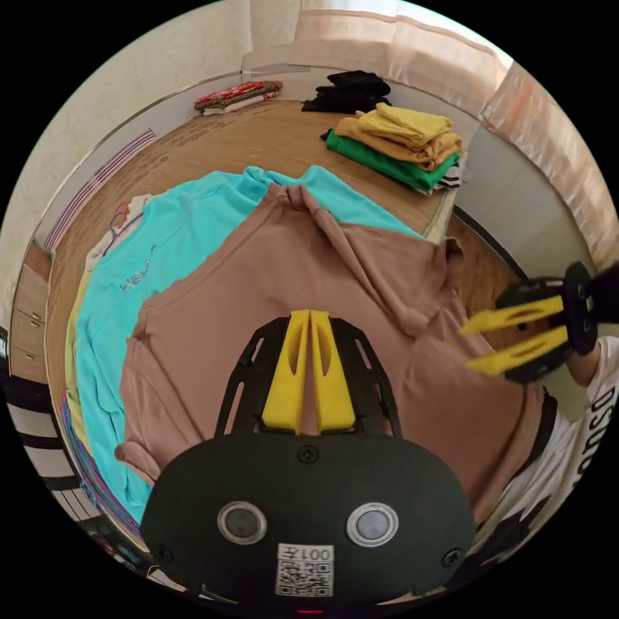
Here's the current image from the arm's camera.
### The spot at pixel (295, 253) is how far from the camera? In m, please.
About 0.225 m.

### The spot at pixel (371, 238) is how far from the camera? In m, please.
About 0.238 m.

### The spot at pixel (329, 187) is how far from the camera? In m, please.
About 0.286 m.

